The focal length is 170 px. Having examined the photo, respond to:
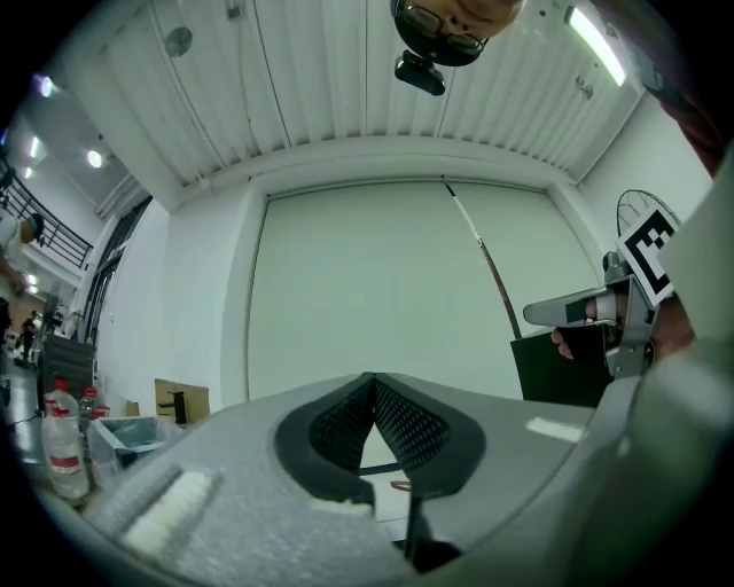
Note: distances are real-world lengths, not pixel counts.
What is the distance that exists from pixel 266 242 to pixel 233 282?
1.421ft

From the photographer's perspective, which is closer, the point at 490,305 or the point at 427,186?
the point at 490,305

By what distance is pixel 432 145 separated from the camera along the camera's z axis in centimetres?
128.4

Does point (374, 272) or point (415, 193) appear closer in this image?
point (374, 272)

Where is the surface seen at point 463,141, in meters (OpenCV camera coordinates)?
(0.973, -1.518, 1.316)

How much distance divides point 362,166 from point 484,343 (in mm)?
1621

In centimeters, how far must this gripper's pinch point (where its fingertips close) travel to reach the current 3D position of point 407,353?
86.3

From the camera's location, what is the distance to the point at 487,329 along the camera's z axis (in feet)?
3.049

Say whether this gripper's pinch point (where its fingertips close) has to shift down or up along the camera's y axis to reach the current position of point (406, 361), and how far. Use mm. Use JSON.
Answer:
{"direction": "down", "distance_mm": 339}

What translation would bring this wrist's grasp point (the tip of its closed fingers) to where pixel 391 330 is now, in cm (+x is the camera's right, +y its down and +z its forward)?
(11.8, 17.9, 83.1)

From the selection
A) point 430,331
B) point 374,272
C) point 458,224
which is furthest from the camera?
point 458,224

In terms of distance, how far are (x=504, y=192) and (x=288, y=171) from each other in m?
2.160

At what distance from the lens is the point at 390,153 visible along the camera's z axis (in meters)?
1.264

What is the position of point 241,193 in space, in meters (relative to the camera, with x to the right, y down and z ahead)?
(-1.077, -0.813, 1.154)

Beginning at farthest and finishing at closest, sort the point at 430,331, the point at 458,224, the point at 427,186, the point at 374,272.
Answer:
the point at 427,186
the point at 458,224
the point at 374,272
the point at 430,331

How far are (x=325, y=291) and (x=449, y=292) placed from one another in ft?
2.509

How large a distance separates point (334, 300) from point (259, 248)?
738 millimetres

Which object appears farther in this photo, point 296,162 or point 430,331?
point 296,162

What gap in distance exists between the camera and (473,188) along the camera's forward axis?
1427mm

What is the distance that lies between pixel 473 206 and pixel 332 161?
1.283m

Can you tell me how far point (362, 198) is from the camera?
1.331 metres

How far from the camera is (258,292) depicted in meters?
1.023

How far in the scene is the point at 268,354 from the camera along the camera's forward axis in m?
0.881

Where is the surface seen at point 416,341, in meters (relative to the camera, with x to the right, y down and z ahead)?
(0.266, 0.289, 0.918)

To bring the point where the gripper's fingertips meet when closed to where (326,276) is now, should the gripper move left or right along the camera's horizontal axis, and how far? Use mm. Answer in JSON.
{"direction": "left", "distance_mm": 276}

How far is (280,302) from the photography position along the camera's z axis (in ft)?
3.288

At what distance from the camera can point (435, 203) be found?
4.335 feet
